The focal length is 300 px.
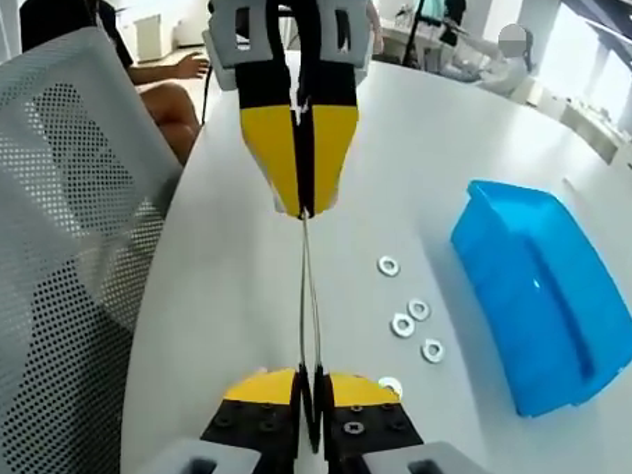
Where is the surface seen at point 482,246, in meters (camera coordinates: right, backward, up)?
(0.115, -0.181, -0.006)

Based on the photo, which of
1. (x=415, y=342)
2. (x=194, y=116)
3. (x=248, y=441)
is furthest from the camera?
(x=194, y=116)

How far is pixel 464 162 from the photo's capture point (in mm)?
322

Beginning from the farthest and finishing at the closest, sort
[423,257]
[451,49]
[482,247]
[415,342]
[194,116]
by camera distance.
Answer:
[451,49]
[194,116]
[423,257]
[482,247]
[415,342]

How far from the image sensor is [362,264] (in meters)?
0.194

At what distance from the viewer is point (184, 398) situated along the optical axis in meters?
0.119

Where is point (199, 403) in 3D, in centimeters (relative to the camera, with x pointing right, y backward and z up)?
(-5.7, -11.9, -8.1)

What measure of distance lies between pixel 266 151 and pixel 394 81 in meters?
0.530

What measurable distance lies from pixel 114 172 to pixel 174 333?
0.446 feet

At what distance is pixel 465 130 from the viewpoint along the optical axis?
40.3cm

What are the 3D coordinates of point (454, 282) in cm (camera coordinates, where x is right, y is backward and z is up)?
(9.9, -19.2, -3.2)

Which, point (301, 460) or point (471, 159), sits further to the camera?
point (471, 159)

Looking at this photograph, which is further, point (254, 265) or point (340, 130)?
point (254, 265)

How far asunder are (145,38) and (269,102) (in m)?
4.095

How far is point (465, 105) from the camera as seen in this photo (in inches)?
20.15

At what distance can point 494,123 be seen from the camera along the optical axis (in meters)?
0.475

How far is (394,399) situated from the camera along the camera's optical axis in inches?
3.24

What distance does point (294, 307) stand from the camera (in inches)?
6.51

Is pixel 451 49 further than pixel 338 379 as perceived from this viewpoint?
Yes

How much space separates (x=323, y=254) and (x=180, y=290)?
95 mm

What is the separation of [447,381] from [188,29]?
470.0 cm

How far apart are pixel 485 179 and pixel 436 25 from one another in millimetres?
1741

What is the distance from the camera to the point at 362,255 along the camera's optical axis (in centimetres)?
19.9
